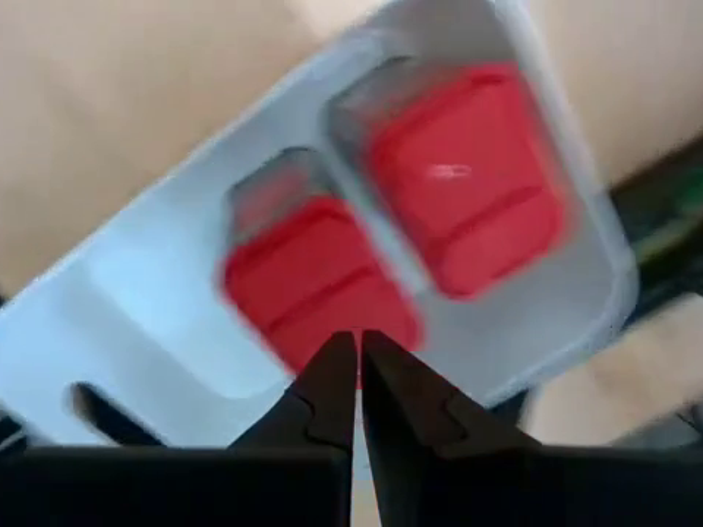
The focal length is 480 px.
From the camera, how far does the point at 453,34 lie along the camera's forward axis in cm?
20.4

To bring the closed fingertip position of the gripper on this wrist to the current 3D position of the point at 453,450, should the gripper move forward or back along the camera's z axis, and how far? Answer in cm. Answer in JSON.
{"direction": "back", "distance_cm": 5.2}

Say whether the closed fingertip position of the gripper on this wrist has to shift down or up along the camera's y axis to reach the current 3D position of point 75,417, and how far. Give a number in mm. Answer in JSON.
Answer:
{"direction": "down", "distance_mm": 41}

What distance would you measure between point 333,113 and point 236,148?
0.045m

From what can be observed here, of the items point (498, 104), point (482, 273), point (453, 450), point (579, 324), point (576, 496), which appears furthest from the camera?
point (579, 324)

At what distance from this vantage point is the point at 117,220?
207 millimetres

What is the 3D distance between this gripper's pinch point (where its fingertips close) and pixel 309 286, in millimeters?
42

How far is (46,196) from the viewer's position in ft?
0.646

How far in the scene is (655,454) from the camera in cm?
3.7

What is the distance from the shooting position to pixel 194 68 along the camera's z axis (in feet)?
0.619

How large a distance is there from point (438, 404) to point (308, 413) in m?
0.019

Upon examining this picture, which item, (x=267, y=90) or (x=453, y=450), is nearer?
(x=453, y=450)

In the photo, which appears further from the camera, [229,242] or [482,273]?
[229,242]

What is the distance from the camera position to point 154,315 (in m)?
0.230

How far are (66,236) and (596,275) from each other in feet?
0.724

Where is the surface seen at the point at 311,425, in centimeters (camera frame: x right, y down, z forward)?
(-0.5, 2.2, 6.3)

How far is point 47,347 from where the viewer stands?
180mm

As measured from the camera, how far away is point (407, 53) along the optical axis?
0.668 ft

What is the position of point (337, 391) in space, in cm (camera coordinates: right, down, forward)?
(-0.2, 2.0, 7.4)

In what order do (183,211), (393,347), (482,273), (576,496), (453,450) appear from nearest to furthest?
1. (576,496)
2. (453,450)
3. (393,347)
4. (482,273)
5. (183,211)

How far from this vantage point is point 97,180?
199 millimetres

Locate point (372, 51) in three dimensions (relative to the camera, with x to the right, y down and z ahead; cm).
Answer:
(0.9, -8.9, 20.0)

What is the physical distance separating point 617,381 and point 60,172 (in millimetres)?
331

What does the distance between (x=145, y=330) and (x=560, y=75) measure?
0.232 meters

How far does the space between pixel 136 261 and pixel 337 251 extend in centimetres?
12.2

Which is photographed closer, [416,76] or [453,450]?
[453,450]

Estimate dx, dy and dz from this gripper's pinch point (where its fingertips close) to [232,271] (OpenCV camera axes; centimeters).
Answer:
(-3.7, -1.7, 3.1)
